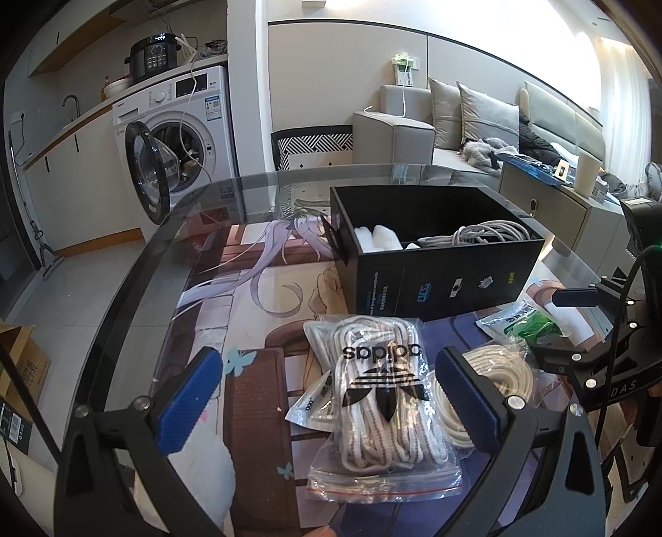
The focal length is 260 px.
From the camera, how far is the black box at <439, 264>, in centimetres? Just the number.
16.2
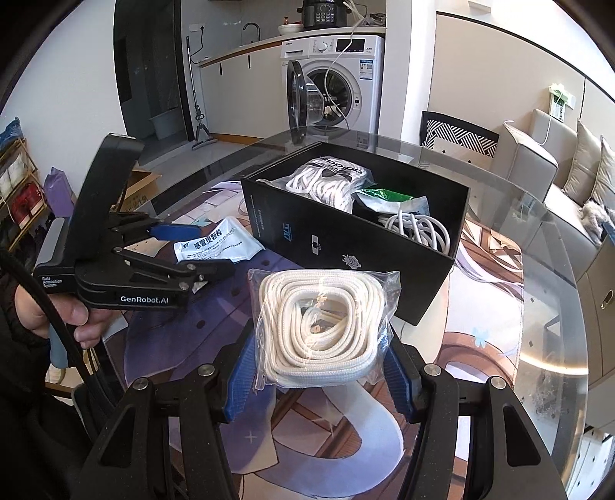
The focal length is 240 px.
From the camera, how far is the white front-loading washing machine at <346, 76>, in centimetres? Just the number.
89.6
